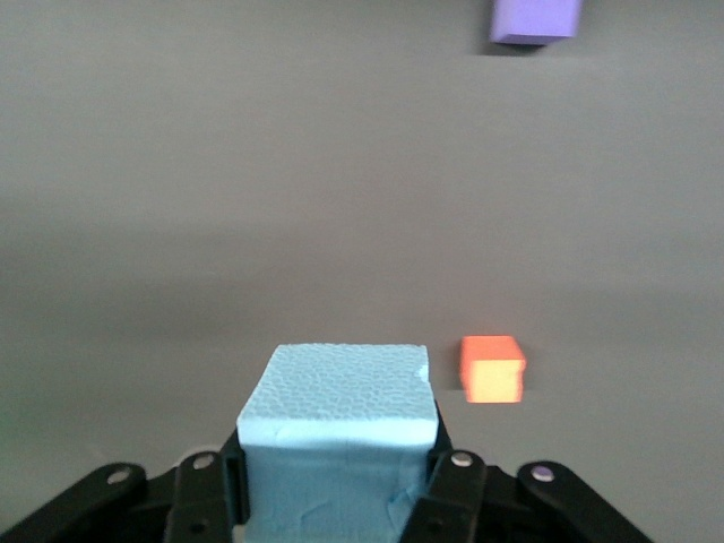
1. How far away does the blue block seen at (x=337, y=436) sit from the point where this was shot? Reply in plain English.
In camera coordinates, the blue block seen at (x=337, y=436) has a depth of 11.9 cm.
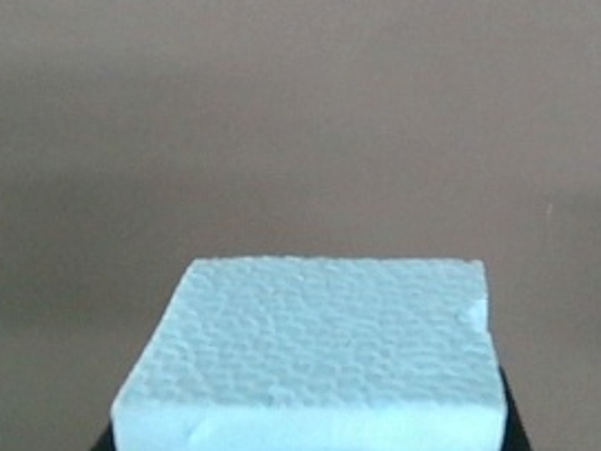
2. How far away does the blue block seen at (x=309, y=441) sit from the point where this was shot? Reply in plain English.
In camera coordinates, the blue block seen at (x=309, y=441) has a depth of 12.7 cm.
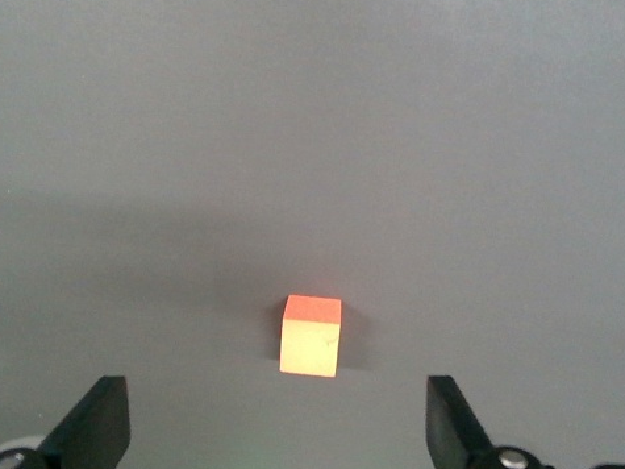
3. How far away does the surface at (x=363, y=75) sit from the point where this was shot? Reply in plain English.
In camera coordinates, the surface at (x=363, y=75) has a depth of 51.1 cm.
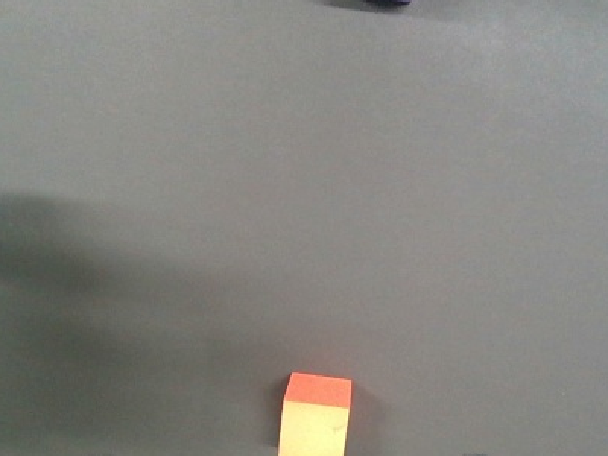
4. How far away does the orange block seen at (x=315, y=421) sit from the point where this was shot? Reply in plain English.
In camera coordinates, the orange block seen at (x=315, y=421) has a depth of 51.9 cm.
